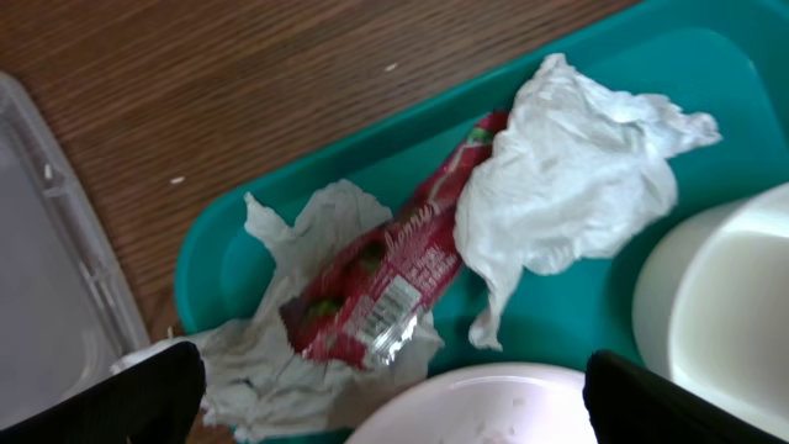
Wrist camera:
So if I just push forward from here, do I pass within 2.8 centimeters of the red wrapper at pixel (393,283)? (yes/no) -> Yes.
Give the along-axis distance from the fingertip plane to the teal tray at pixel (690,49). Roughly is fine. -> Around 13 centimeters.
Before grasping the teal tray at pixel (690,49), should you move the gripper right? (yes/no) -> Yes.
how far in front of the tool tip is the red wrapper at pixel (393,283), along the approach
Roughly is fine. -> Around 5 centimeters.
